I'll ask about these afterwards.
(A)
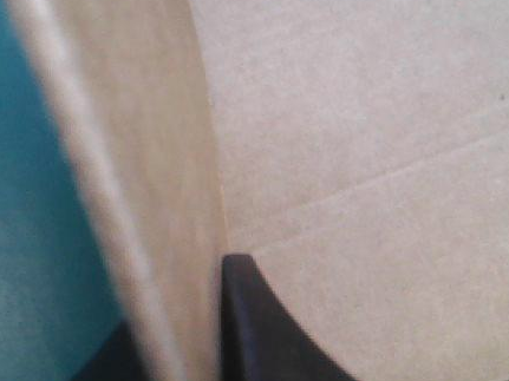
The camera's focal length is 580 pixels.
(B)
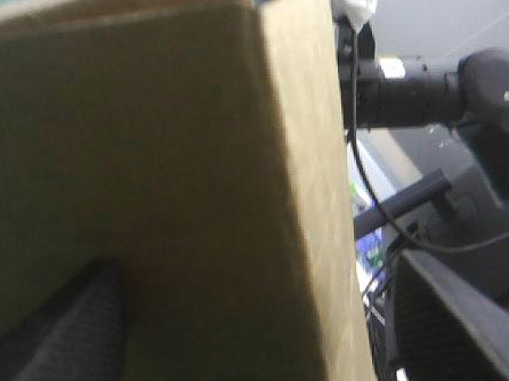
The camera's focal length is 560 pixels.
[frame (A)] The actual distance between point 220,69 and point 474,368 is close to 12.9 centimeters.
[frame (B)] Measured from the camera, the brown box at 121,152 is 10.6 centimeters away.
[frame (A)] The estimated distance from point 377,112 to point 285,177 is 3.5 centimeters.
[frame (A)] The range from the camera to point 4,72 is 17.3 centimeters.
